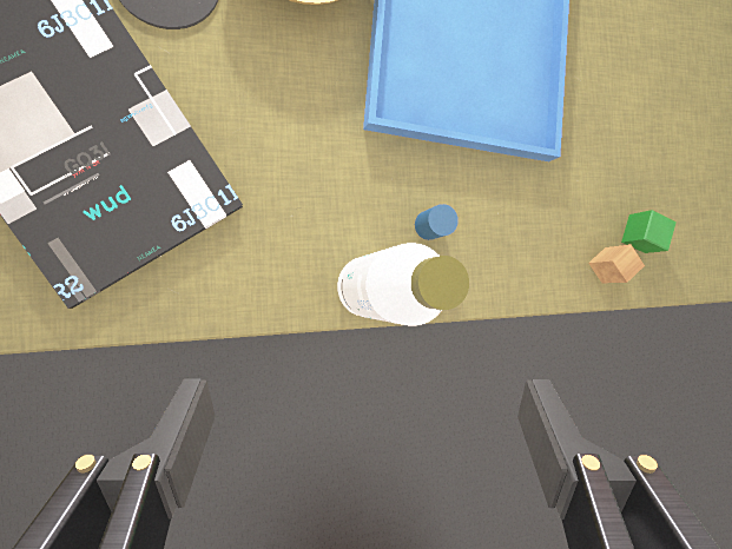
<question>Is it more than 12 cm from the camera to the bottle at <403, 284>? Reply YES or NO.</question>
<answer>YES</answer>
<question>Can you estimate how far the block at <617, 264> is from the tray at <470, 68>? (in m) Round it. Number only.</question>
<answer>0.23</answer>
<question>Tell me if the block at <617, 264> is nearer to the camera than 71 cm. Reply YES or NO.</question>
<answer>YES</answer>
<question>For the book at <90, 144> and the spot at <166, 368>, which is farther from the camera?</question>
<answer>spot at <166, 368></answer>
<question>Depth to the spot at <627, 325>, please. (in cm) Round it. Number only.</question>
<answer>149</answer>
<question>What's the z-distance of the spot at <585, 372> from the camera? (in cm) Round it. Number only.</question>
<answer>145</answer>
